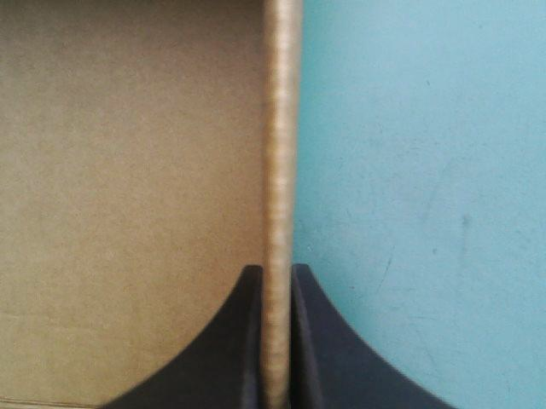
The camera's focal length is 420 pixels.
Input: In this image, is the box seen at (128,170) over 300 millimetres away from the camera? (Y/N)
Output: N
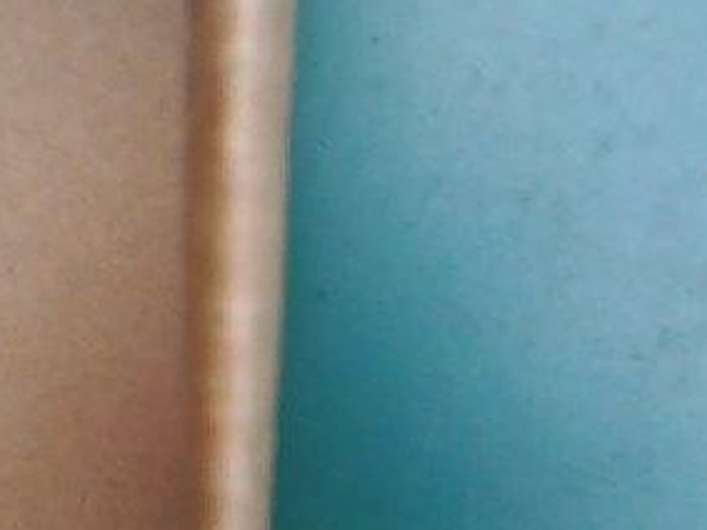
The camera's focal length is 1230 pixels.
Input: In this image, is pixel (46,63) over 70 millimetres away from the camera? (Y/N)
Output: Y
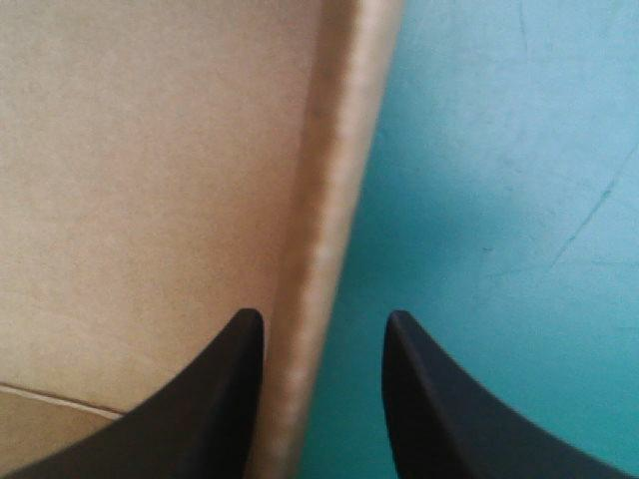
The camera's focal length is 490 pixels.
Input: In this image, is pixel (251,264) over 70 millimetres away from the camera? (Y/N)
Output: Y
